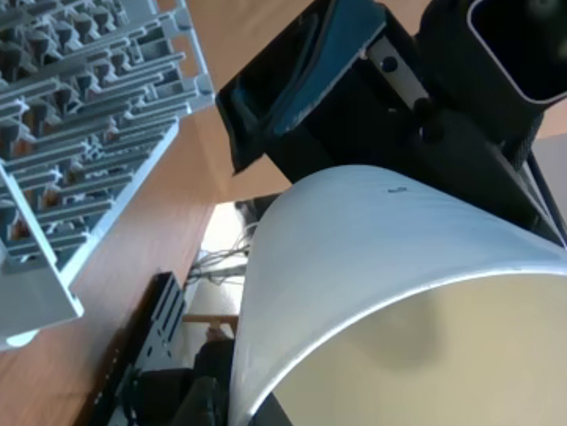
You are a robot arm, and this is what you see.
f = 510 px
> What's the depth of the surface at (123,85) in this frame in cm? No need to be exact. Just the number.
59
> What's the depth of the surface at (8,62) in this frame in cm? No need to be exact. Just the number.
43
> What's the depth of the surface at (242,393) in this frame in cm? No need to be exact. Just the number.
8
